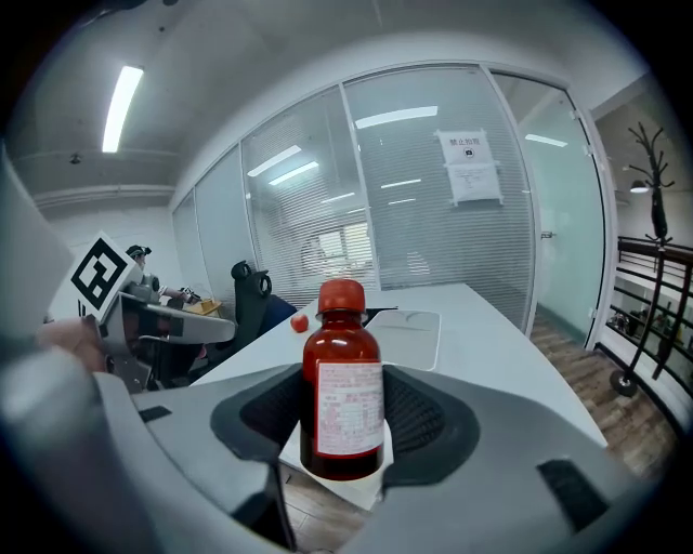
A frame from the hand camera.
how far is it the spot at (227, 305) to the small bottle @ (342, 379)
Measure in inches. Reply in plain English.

As the crow flies, the spot at (227, 305) to the small bottle @ (342, 379) is 81.3 inches.

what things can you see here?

there's a capped bottle, gripper jaws, a white table, a small red round thing, a flat tray-like item, an office chair, a black and white square marker, a person, glass walls, a paper sign and a coat rack.

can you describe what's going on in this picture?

a gripper is holding a brown bottle with a red cap over a white table in an office. behind it there's a glass partition with blinds and a paper notice, plus a glass door on the right. someone wearing a cap is off to the left near another desk.

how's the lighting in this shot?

it's bright and fairly even with a cool tint, though the corners go black from the fisheye lens.

